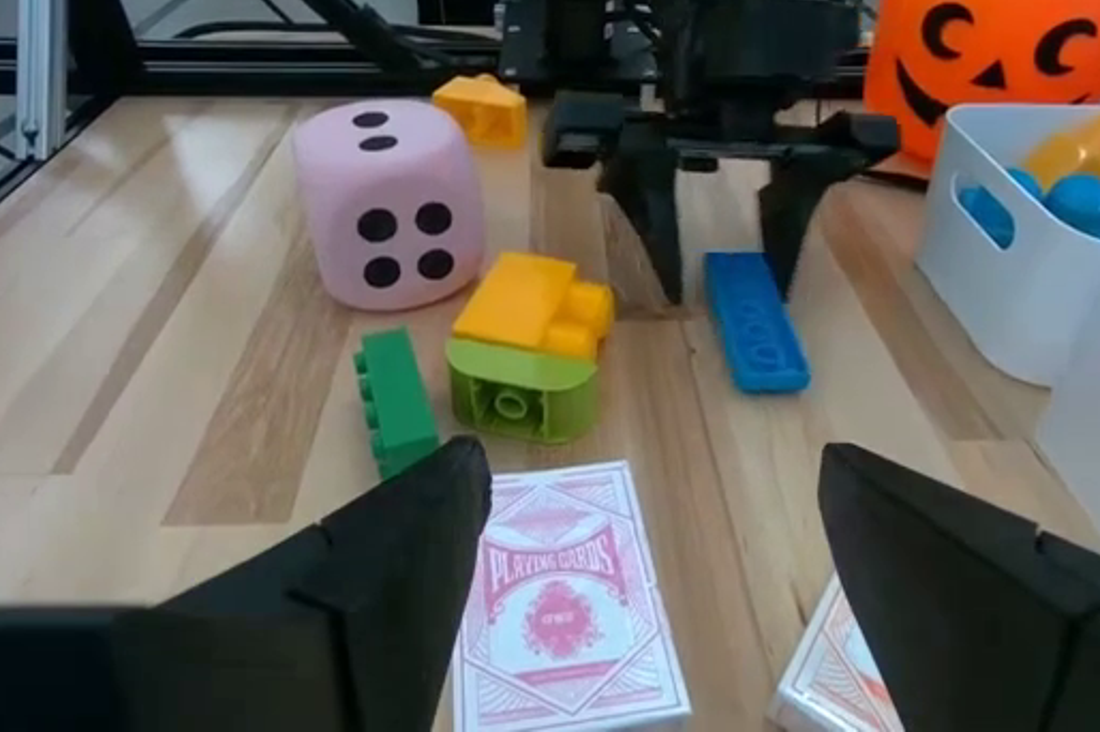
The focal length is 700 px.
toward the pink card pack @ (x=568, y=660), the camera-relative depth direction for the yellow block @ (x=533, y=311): closer
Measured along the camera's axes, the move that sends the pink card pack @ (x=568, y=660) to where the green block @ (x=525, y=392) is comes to 2 cm to the left, 7 cm up and 8 cm forward.
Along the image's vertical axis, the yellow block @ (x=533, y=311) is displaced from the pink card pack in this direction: up.
